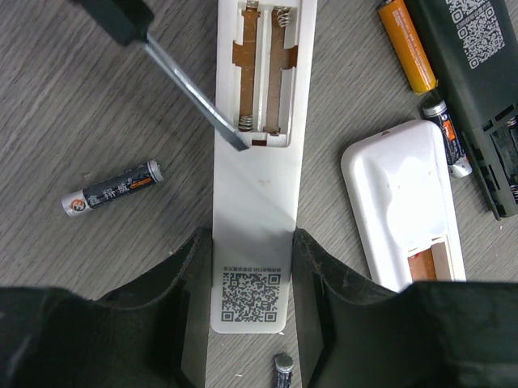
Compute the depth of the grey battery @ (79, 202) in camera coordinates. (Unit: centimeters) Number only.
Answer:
13.1
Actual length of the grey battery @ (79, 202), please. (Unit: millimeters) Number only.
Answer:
43
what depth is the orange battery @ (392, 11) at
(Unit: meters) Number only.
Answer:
0.135
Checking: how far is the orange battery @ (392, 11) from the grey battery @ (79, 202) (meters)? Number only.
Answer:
0.155
